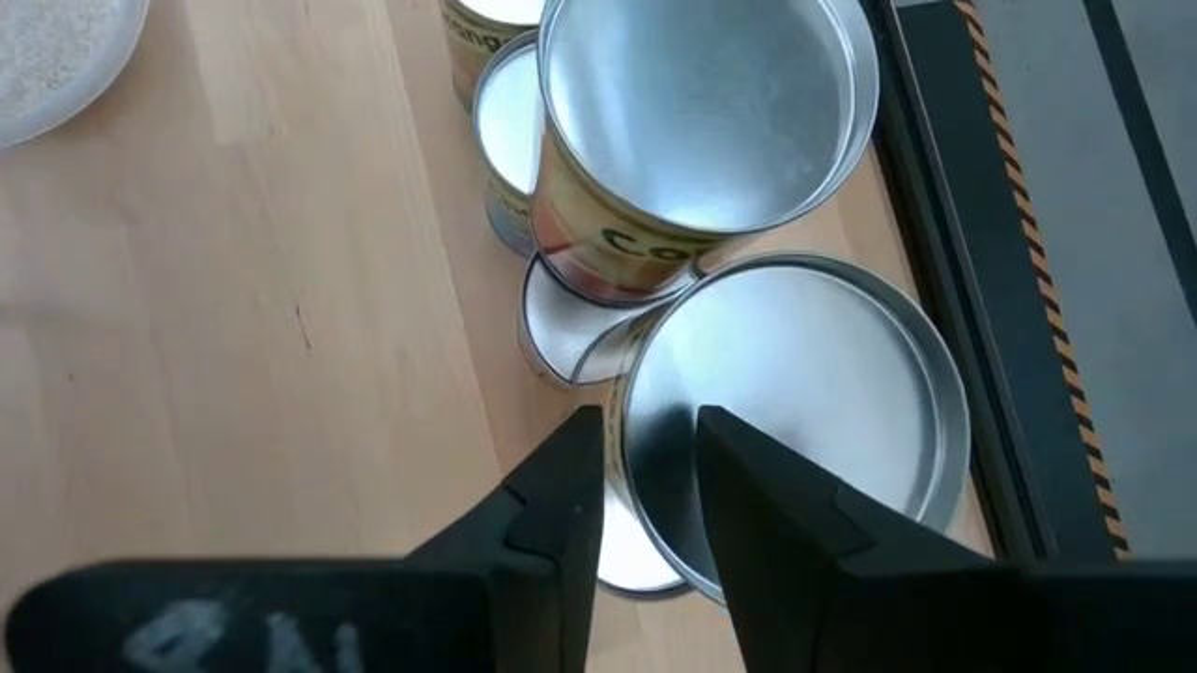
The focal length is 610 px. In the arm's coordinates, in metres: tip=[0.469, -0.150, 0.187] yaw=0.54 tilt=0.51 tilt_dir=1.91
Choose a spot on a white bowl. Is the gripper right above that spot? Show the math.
White bowl: pixel (64, 103)
Going straight down, the gripper lands at: (655, 438)
Gap right in the image ~ -0.230 m
Gap up in the image ~ 0.141 m
Image right, in the arm's axes = (cos(yaw), sin(yaw)) = (cos(0.54), sin(0.54)) = (0.858, 0.514)
Image up, in the arm's axes = (-sin(yaw), cos(yaw)) = (-0.514, 0.858)
Move = gap right * image right + gap up * image up = -0.230 * (0.858, 0.514) + 0.141 * (-0.514, 0.858) = (-0.270, 0.003) m
New position = tip + move = (0.469, -0.150) + (-0.270, 0.003) = (0.199, -0.147) m
Distance to move = sqrt((-0.270)**2 + 0.003**2) = 0.270 m
Lined up (within 0.02 m)? 0.270 >= 0.02, so no
